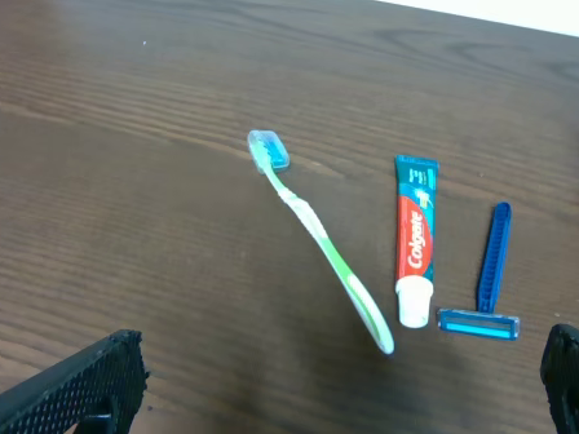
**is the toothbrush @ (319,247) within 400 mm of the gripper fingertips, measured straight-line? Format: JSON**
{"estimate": true}

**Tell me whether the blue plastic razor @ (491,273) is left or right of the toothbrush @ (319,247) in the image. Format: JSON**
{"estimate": "right"}

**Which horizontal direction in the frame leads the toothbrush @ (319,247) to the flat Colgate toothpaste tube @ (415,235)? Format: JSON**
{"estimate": "right"}

